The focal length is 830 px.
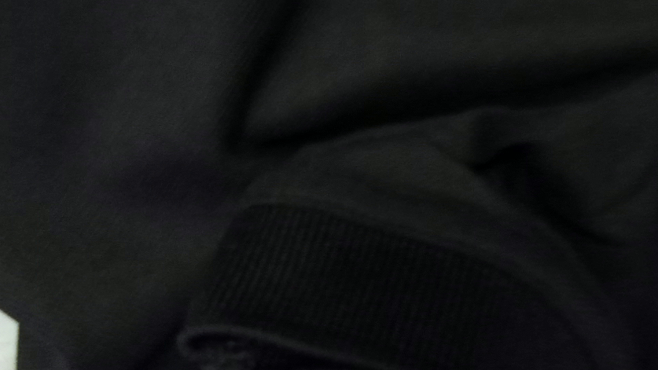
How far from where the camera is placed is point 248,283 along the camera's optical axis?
0.125m

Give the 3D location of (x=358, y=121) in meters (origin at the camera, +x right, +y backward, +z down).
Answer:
(0.005, -0.152, -0.011)

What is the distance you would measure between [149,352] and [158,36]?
0.183 ft

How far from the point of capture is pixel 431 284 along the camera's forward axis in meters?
0.127

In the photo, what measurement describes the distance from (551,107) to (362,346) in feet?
0.228

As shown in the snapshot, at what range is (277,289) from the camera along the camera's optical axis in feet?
0.406

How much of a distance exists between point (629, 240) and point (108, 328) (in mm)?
109

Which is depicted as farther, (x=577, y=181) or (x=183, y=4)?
(x=577, y=181)

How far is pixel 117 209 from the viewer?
141mm

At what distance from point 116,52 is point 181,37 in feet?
0.036

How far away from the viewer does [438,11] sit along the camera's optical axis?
157mm

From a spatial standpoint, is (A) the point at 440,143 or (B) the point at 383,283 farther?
(A) the point at 440,143

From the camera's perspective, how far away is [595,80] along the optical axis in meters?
0.167

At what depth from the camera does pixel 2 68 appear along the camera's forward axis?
136mm

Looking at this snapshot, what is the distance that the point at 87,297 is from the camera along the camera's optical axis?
0.140 meters

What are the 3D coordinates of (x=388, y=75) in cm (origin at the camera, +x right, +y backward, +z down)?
(1.1, -15.2, -1.9)
